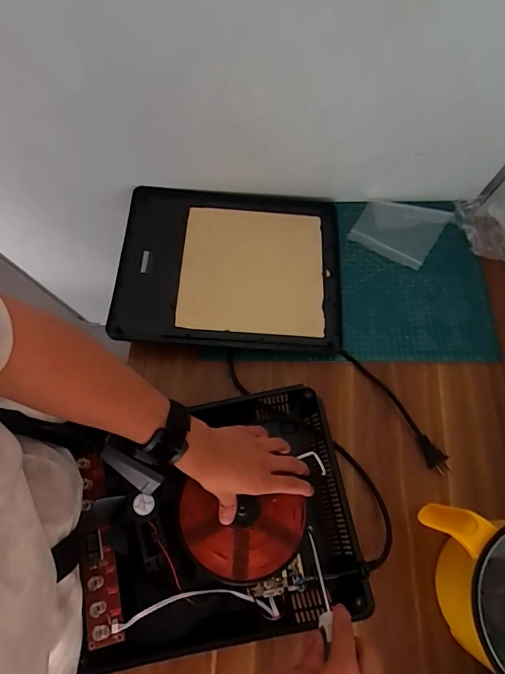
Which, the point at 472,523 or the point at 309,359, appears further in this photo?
the point at 309,359

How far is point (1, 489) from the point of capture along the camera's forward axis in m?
0.29

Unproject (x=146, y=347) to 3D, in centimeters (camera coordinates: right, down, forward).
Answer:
(-15.7, 1.5, 60.0)

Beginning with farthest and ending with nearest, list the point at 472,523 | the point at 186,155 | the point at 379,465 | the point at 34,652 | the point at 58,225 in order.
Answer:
the point at 58,225 → the point at 186,155 → the point at 379,465 → the point at 472,523 → the point at 34,652

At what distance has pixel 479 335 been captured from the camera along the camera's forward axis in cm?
61.8

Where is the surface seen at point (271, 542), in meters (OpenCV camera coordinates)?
(0.022, 0.244, 0.481)

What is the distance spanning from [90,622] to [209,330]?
0.38m

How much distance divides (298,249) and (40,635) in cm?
56.5

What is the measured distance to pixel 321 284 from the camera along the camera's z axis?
25.24 inches

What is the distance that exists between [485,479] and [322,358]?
0.877 ft

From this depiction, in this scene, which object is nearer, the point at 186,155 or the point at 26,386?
the point at 26,386

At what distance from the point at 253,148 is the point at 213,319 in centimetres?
26.0

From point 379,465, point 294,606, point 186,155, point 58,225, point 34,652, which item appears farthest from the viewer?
point 58,225

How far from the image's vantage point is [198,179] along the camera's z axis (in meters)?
0.68

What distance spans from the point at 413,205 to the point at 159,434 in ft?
1.95

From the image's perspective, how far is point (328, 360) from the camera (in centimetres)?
60.8

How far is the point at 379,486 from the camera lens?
54.6 cm

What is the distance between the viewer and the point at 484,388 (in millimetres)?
590

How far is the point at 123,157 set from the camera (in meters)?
0.61

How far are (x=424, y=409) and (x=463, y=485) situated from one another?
10.9 centimetres

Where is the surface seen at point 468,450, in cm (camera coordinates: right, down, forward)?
(29.6, 15.5, 55.7)

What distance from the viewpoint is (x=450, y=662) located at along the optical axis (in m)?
0.46

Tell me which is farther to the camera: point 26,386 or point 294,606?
point 294,606
